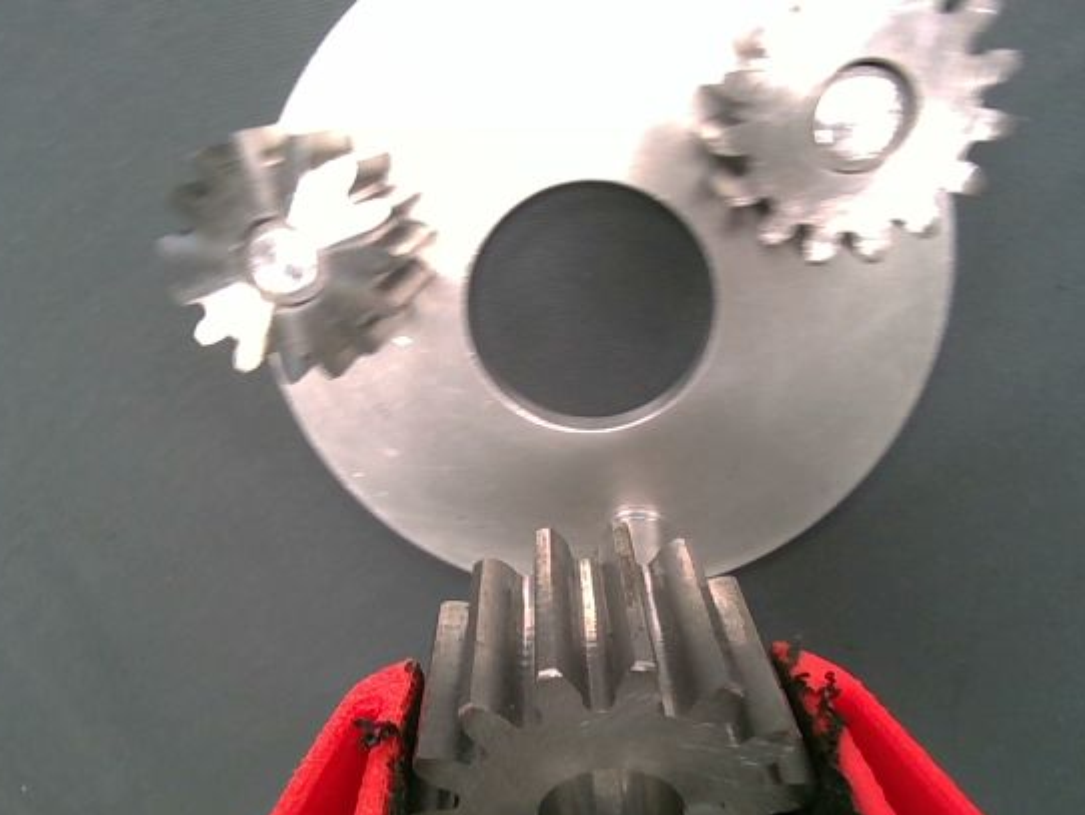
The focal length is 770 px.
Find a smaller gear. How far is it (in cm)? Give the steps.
Location: (301, 265)
Edges: (237, 132), (352, 362)
Size in the image = √((352 - 237)² + (362 - 132)²) = 257 px
Real size ≈ 4.2 cm
Depth = focal length × real size / size in the image = 770 × 4.2 / 257 = 12.6 cm
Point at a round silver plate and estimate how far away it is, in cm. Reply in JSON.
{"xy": [497, 101], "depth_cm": 14.0}
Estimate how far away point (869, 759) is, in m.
0.073
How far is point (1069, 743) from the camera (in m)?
0.207
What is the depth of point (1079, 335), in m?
0.158
